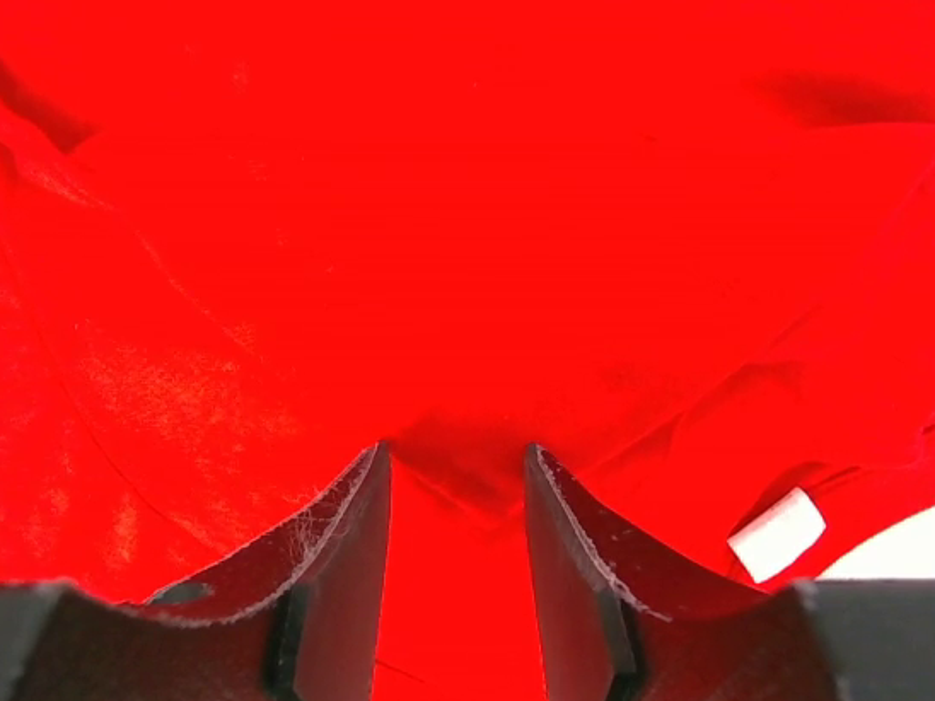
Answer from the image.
How is the white label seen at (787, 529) positioned relative to the gripper's fingertips? Answer with x, y, z in cm, where the camera axes are x forward, y left, z up.

3.9, -9.4, -2.4

